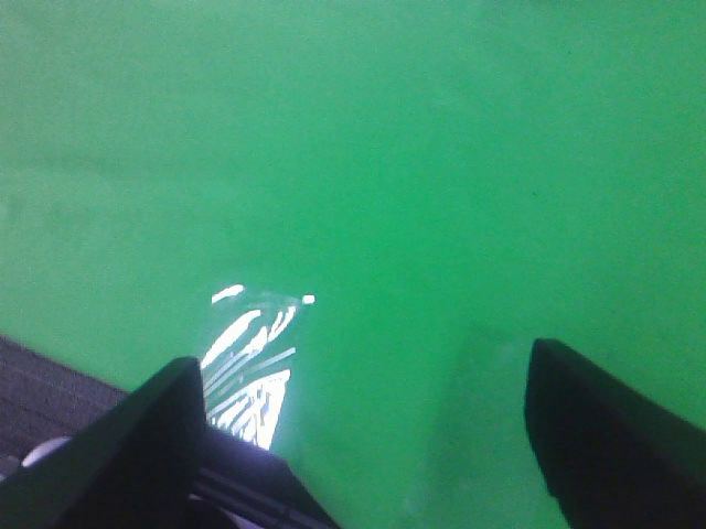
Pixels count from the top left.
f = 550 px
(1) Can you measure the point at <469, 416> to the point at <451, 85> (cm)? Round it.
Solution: 19cm
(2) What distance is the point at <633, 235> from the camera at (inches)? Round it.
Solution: 12in
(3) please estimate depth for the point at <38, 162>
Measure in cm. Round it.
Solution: 35cm
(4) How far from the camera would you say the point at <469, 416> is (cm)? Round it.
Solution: 28cm
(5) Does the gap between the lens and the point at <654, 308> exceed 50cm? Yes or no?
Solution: no
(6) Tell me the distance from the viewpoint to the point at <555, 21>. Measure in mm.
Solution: 335mm
